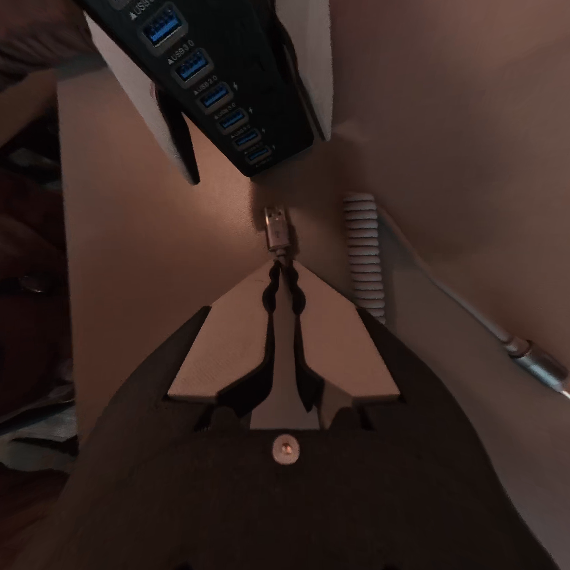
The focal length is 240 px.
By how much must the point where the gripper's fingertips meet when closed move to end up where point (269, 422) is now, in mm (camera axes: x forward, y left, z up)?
(8, 10, -106)

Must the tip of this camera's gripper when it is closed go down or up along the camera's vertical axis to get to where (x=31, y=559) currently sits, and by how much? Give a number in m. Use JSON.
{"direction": "down", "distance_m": 0.059}

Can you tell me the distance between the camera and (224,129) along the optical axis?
0.392 ft

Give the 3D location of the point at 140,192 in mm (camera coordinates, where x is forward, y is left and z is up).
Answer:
(195, 118, 76)

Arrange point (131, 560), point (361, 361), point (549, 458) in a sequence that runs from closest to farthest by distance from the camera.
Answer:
point (131, 560) → point (361, 361) → point (549, 458)

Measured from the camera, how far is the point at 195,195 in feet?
0.588

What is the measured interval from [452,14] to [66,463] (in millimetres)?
559

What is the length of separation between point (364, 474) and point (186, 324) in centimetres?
6.9

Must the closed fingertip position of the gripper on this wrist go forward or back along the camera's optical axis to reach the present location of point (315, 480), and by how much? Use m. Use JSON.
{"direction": "back", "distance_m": 0.107}

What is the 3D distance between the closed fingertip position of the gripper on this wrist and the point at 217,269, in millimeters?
53

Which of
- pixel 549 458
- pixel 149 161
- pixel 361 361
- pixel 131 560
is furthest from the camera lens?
pixel 149 161

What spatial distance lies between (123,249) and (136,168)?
0.222ft

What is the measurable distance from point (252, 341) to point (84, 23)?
27.8 cm

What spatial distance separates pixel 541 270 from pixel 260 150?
0.517 feet

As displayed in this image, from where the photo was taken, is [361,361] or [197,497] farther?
[361,361]

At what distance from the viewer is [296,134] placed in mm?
133

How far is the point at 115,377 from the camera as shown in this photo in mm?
203

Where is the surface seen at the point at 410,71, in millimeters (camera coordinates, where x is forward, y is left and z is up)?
(134, -71, 120)

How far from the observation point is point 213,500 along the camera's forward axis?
4.3 centimetres

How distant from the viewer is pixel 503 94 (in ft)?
0.398

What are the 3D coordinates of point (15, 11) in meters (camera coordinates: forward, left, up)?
(0.181, 0.204, 0.207)

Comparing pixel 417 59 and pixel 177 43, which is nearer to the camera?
pixel 177 43

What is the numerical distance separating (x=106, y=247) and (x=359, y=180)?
0.211 meters

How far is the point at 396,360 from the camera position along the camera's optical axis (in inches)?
2.93

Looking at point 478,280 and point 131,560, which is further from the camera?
point 478,280

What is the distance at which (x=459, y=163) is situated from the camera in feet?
0.418

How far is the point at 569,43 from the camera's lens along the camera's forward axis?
0.113m
